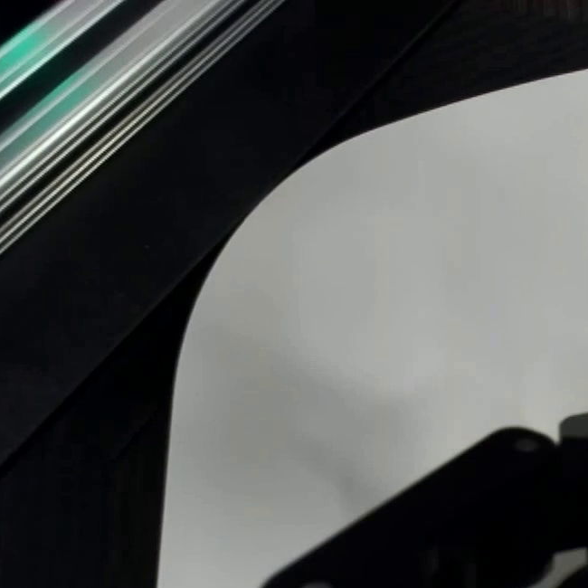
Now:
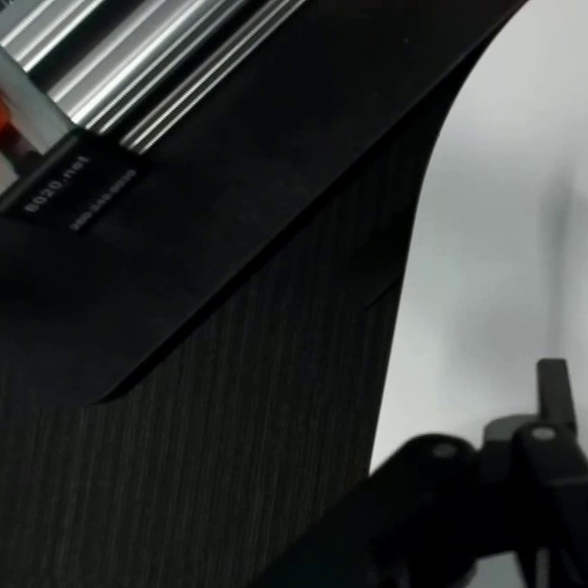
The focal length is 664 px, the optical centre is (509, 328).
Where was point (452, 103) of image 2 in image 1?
[197, 294]
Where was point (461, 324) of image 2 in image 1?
[230, 487]
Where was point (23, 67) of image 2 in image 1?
out of view
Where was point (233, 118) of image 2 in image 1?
out of view
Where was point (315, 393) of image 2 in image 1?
[57, 568]
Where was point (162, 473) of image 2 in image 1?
out of view
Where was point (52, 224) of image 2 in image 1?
out of view
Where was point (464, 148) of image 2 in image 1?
[213, 333]
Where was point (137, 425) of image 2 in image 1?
out of view
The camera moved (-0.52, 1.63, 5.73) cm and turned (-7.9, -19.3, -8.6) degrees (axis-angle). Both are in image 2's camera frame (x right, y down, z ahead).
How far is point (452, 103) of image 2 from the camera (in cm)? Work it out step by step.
Same point in image 1: (197, 294)
Lens distortion: small
Corrected for the turn = (197, 294) rotated by (7.9, 19.3, 8.6) degrees = (451, 180)
Disparity in y = 180 − 103 = 77 px
Pixels from centre = 180 − 328 = -148 px
Depth = (focal length × move down − pixels from centre × move ahead) / disparity = (664 × 1.63 − (-148) × 5.73) / 77 = (1082.32 − (-848.04)) / 77 = 1930.36 / 77 = 25.1 cm
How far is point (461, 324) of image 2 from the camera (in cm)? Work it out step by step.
Same point in image 1: (230, 487)
Lens distortion: small
Corrected for the turn = (230, 487) rotated by (7.9, 19.3, 8.6) degrees = (459, 360)
Disparity in y = 360 − 324 = 36 px
Pixels from centre = 360 − 328 = 32 px
Depth = (focal length × move down − pixels from centre × move ahead) / disparity = (664 × 1.63 − 32 × 5.73) / 36 = (1082.32 − 183.36) / 36 = 898.96 / 36 = 25.0 cm
